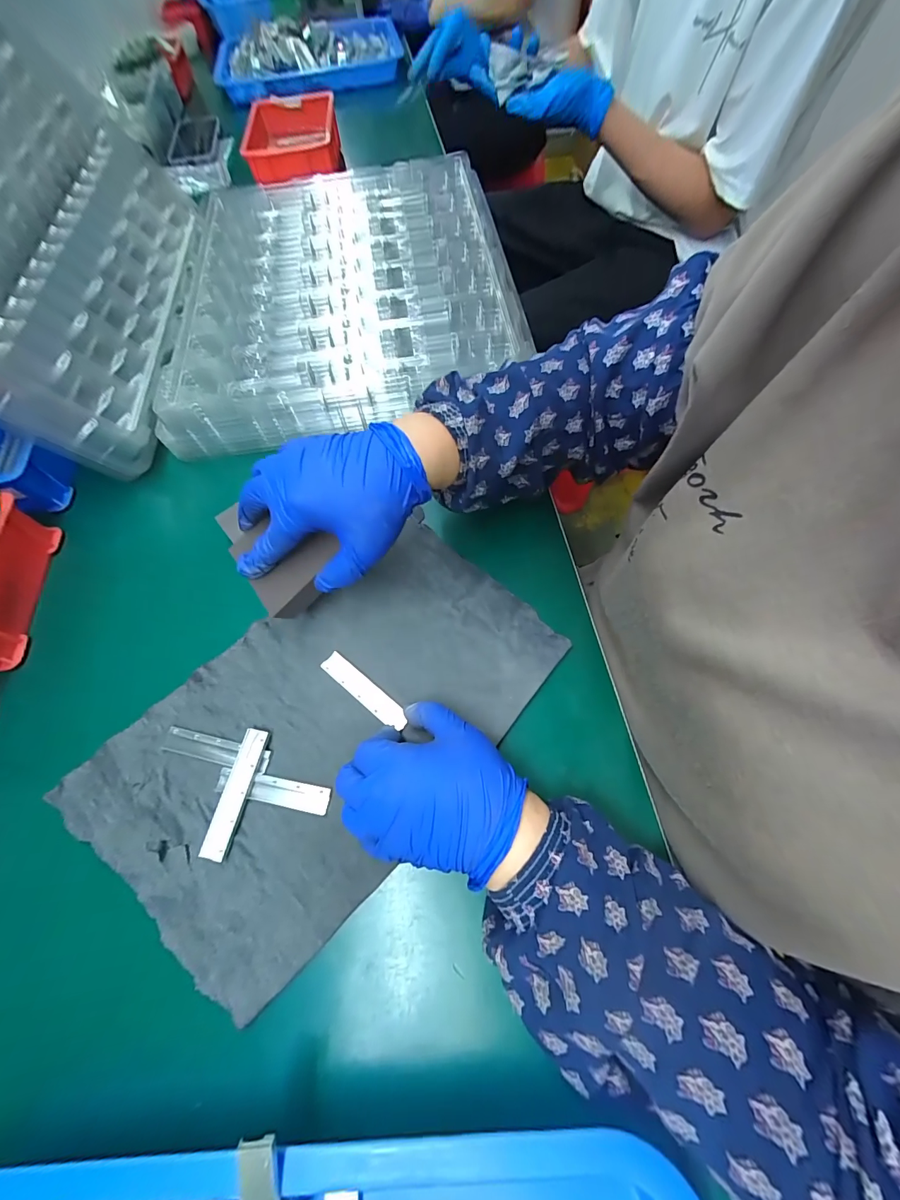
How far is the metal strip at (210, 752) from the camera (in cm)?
29.3
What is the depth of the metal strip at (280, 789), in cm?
28.0
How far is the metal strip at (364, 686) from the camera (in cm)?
30.7
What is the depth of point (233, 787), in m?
0.28
